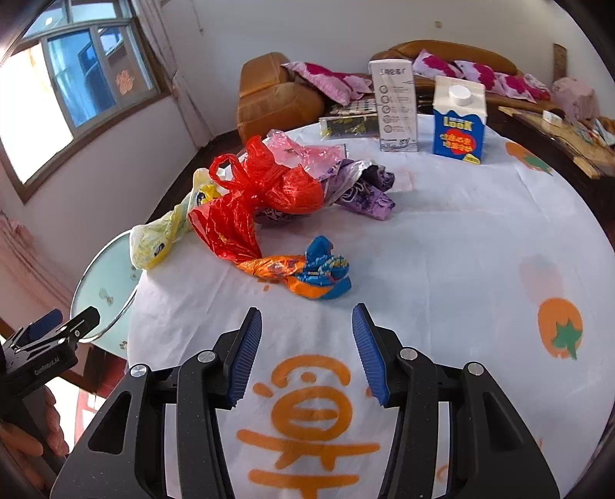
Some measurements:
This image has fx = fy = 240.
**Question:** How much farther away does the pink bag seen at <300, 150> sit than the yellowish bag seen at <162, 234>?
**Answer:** 1.9 inches

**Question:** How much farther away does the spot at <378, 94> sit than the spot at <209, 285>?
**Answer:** 1.7 inches

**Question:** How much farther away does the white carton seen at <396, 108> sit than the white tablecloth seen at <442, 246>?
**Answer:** 2.9 inches

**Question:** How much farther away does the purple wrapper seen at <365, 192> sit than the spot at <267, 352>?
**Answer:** 2.5 inches

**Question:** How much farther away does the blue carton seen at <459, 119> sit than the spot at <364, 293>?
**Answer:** 2.1 inches

